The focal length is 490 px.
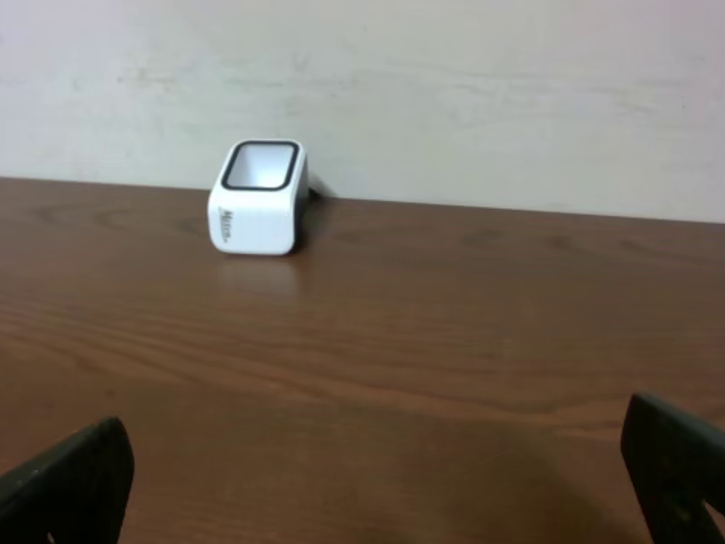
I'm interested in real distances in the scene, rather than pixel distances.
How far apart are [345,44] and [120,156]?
0.335 meters

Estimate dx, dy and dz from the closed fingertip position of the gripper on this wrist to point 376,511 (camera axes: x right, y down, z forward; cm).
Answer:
(0.8, 9.4, 16.8)

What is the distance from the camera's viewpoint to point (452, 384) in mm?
344

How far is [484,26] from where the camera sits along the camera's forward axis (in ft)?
1.618

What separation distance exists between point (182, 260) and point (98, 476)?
0.434 metres

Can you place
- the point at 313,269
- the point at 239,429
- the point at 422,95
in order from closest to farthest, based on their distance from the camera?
the point at 239,429
the point at 313,269
the point at 422,95

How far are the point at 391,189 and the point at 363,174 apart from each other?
4.0 centimetres

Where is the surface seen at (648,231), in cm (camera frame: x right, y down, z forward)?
(32.1, -4.5, 54.6)

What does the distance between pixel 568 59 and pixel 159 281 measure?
462 mm

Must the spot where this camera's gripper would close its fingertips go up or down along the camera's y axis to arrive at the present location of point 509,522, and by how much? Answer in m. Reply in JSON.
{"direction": "down", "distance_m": 0.098}

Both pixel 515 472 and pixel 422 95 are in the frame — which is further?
pixel 422 95

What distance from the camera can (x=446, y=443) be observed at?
0.301 meters

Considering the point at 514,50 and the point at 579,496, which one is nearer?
the point at 579,496

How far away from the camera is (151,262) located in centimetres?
49.0

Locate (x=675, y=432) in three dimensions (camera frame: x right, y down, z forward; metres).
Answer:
(0.051, 0.026, 0.079)

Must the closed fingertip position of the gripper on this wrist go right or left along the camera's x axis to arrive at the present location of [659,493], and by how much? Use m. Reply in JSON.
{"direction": "right", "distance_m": 0.051}

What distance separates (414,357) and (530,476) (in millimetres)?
118

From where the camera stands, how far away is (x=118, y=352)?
14.64 inches

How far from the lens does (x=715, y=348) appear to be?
14.76 inches

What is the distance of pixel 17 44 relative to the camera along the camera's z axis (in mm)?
590

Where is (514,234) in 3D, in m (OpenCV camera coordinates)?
(0.168, -0.041, 0.541)

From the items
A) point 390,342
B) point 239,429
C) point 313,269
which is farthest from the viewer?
point 313,269

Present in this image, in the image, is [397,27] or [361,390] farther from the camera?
[397,27]

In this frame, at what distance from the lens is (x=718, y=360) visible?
36.3 cm

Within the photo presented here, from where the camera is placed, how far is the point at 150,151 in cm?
63.0

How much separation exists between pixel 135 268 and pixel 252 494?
295 mm

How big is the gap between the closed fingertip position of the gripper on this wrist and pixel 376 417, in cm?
23.2
